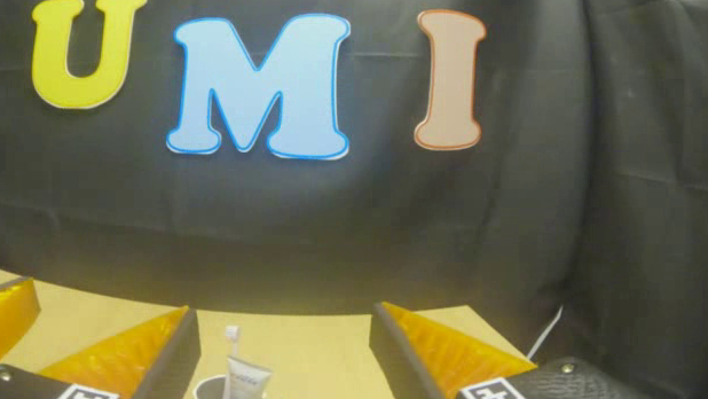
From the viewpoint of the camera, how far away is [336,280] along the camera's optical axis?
2.519 feet

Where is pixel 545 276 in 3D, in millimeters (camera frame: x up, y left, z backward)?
(-223, -472, -804)

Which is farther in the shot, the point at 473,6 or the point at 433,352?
the point at 473,6

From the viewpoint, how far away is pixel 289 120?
0.690 meters

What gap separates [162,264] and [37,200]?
0.366 meters

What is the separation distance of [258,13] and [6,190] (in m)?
0.797

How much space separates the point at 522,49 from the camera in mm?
719

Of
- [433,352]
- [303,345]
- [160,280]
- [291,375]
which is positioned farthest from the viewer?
[160,280]

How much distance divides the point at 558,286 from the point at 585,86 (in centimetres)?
54.1

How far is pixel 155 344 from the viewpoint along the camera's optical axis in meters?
0.112

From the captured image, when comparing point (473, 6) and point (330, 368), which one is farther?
point (473, 6)

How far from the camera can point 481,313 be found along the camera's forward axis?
810 mm

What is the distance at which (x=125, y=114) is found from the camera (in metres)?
0.657

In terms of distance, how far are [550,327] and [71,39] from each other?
4.630 feet

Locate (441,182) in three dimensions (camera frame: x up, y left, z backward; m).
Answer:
(0.034, -0.180, -0.746)

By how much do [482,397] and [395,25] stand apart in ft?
2.483

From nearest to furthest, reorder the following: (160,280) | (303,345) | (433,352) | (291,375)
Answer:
(433,352) → (291,375) → (303,345) → (160,280)

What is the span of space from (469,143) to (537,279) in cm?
41.2

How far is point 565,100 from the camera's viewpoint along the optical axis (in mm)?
737

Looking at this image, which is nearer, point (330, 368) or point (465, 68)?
point (330, 368)

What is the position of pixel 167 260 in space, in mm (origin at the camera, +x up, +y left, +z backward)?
(-161, 391, -721)

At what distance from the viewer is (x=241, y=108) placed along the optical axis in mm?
685

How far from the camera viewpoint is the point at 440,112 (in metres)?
0.708
